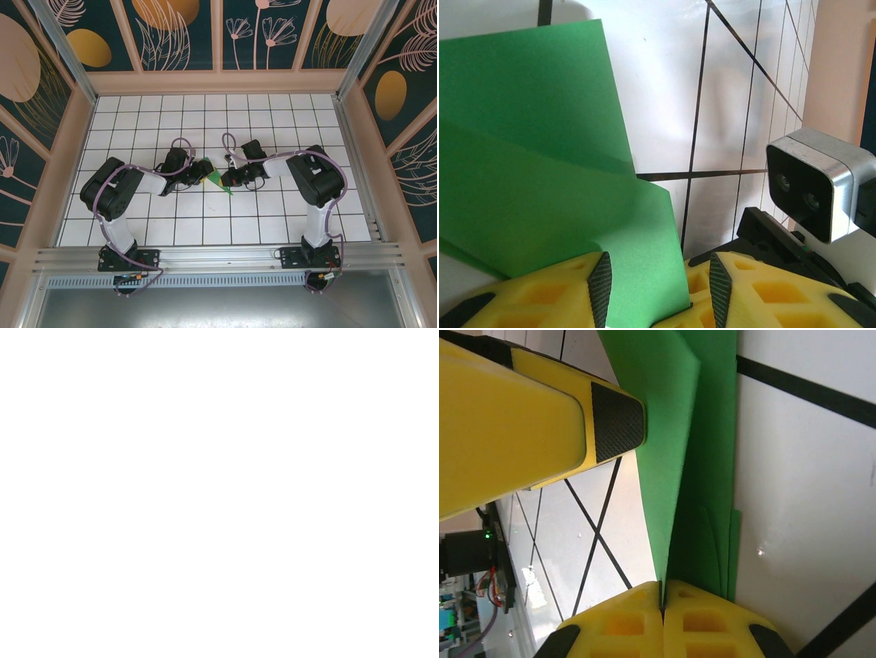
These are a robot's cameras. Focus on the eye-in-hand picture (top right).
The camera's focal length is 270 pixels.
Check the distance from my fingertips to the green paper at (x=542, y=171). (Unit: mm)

50

